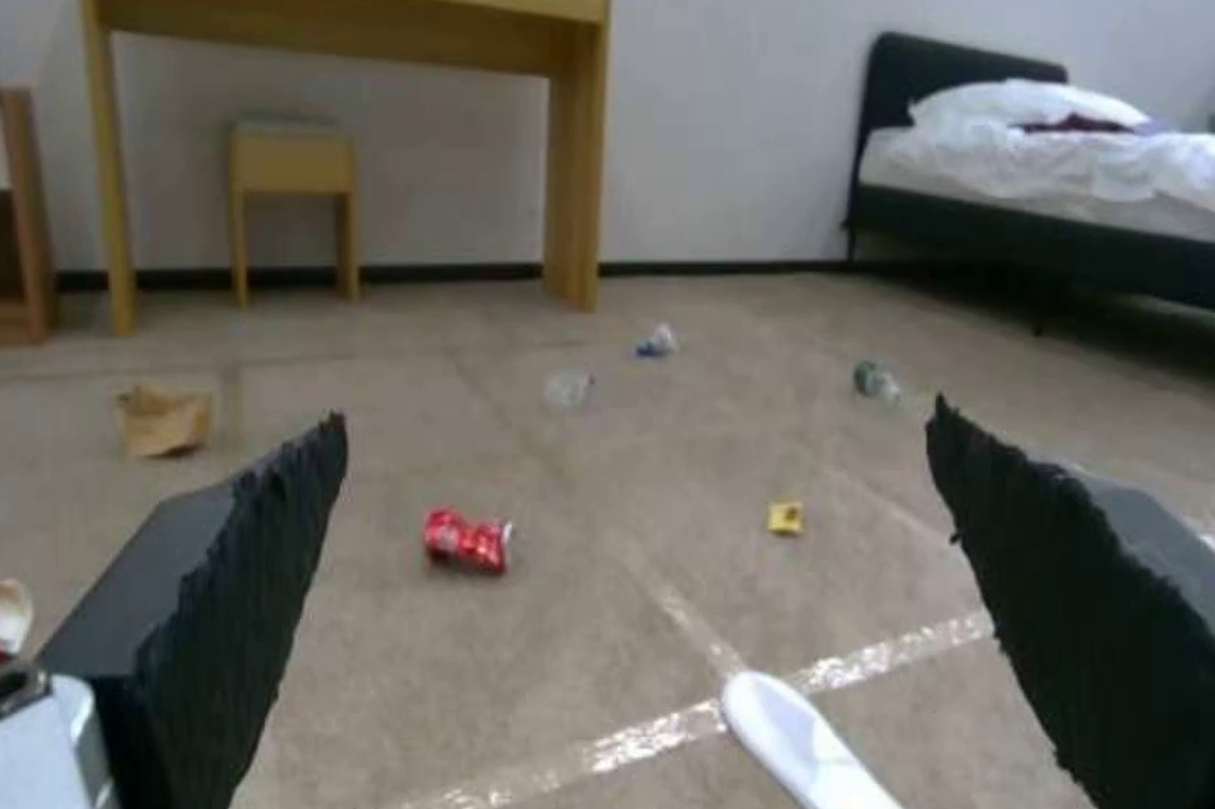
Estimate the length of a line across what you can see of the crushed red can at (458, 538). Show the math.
Actual span ≈ 12.2 cm
Opposite edges: (424, 532), (507, 548)
Span in pixels = sqrt((507 - 424)^2 + (548 - 532)^2) = 85 px
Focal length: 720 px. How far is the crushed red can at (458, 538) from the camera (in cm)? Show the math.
Depth = focal length * actual span / span in pixels = 720 * 12.2 / 85 = 103.3 cm
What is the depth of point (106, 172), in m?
1.762
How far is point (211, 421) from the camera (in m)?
1.422
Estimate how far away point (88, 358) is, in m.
1.662
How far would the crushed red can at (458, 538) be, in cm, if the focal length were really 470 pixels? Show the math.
Depth = focal length * actual span / span in pixels = 470 * 12.2 / 85 = 67.5 cm
